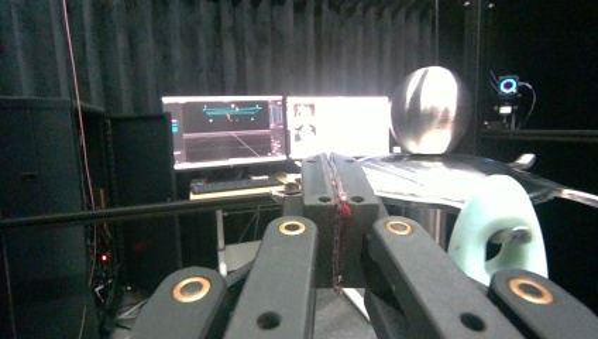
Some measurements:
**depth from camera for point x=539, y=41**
1.132 m

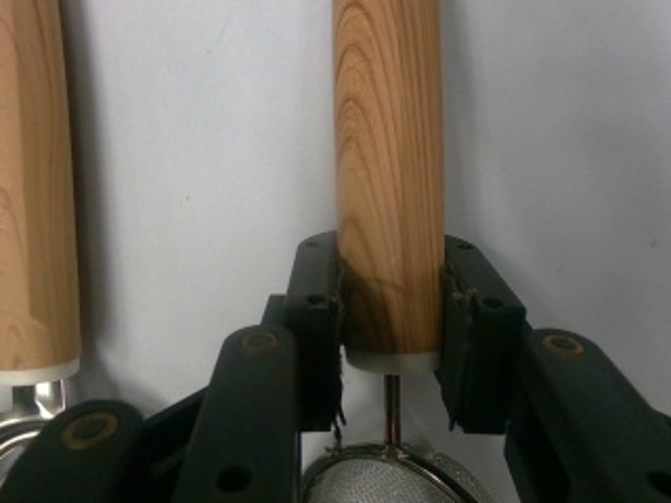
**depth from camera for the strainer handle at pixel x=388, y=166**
0.080 m

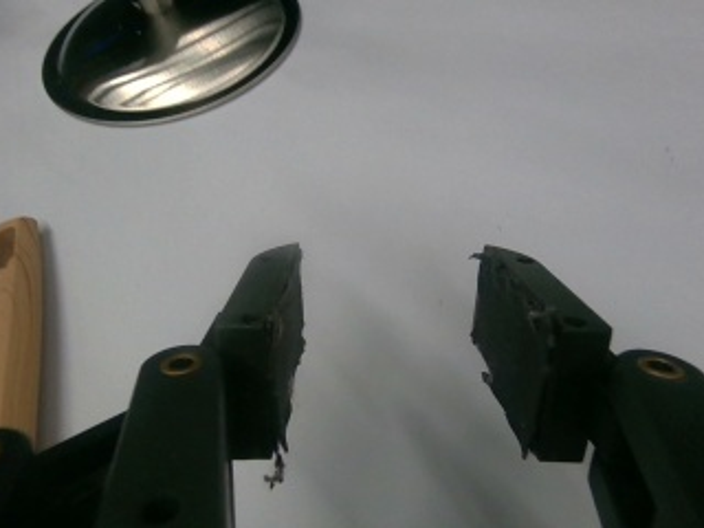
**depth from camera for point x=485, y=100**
0.219 m

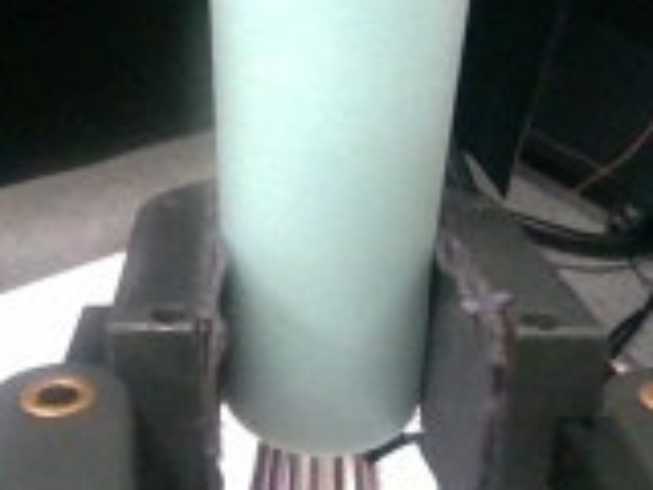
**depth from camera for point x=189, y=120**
1.656 m

